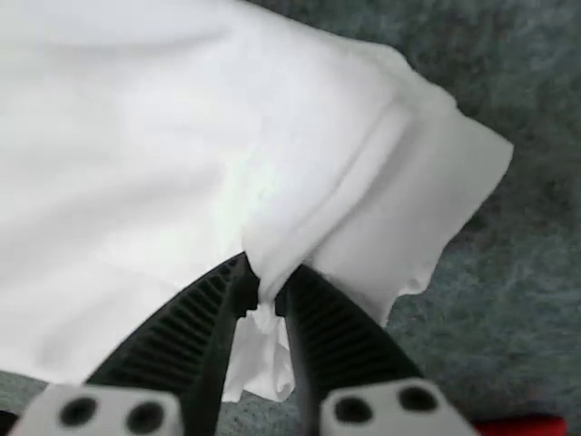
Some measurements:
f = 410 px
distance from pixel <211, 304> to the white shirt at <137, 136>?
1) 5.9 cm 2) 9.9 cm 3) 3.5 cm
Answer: 1) 5.9 cm
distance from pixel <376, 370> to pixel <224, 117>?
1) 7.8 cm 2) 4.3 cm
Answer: 1) 7.8 cm
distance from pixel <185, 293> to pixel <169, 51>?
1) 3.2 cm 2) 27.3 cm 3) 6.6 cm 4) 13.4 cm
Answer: 3) 6.6 cm
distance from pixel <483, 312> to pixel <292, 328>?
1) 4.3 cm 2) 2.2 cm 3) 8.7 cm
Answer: 3) 8.7 cm
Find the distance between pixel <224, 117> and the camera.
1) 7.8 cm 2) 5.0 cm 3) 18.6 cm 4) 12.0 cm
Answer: 4) 12.0 cm
